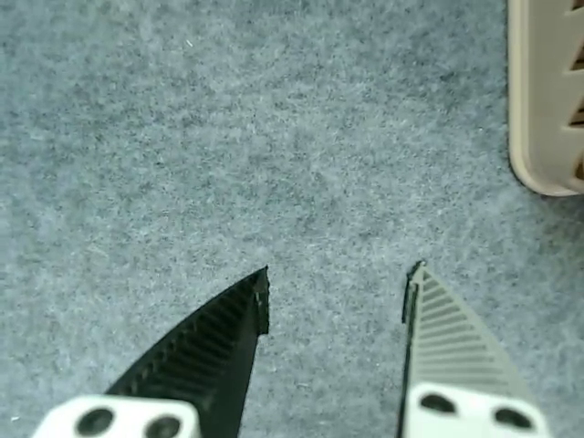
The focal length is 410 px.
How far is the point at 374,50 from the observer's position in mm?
142

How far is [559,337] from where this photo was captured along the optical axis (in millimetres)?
163

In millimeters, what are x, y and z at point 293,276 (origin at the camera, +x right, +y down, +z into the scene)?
(1, 23, 163)

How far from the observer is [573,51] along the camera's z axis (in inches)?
4.40

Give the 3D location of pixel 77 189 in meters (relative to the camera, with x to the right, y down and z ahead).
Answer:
(-0.082, -0.011, 0.158)

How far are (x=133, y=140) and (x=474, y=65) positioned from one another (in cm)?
12.4

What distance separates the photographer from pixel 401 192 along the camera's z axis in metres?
0.153

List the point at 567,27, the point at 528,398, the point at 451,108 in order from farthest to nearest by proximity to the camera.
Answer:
the point at 451,108 → the point at 567,27 → the point at 528,398

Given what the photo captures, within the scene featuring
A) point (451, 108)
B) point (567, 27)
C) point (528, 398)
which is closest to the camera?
point (528, 398)

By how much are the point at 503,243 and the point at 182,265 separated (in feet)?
0.404

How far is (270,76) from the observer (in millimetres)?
146

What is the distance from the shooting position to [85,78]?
148mm

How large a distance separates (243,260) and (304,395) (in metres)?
0.063

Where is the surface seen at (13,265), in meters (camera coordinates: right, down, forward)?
(-0.113, 0.019, 0.167)

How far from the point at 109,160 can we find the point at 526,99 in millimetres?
149

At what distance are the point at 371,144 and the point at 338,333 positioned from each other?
76 millimetres

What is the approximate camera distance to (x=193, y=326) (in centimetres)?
9.8

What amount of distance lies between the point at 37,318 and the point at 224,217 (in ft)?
0.299

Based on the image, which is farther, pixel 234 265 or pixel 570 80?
pixel 234 265

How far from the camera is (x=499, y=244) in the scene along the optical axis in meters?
0.156

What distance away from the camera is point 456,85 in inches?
5.66

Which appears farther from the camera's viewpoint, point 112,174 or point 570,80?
point 112,174

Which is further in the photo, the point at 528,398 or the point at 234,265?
the point at 234,265
